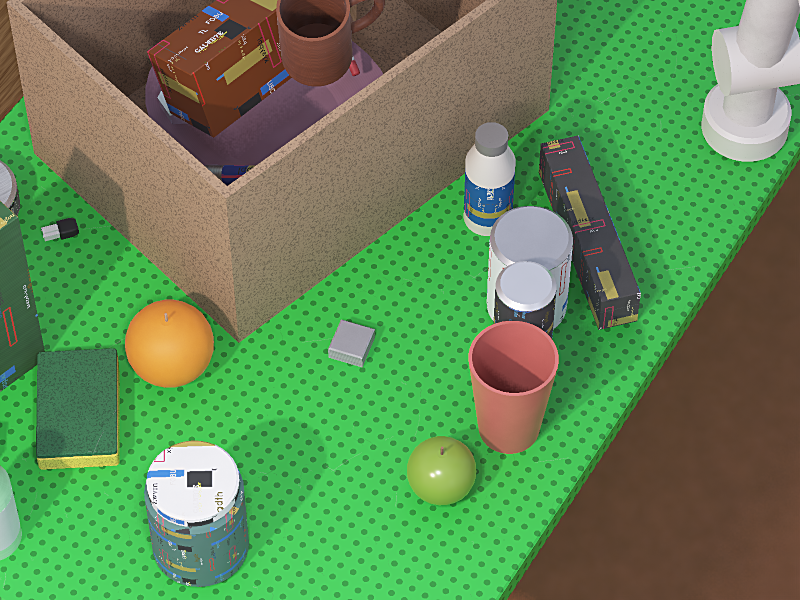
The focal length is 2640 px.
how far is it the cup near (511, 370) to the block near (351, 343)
0.5 feet.
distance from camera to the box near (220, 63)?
7.8 feet.
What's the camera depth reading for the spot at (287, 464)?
7.7 feet.
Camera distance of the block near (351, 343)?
7.9 feet.
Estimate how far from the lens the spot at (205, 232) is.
7.6 feet.
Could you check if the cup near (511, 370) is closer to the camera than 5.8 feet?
No.
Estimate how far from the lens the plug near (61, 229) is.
8.1 feet.
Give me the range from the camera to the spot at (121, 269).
8.1 feet.
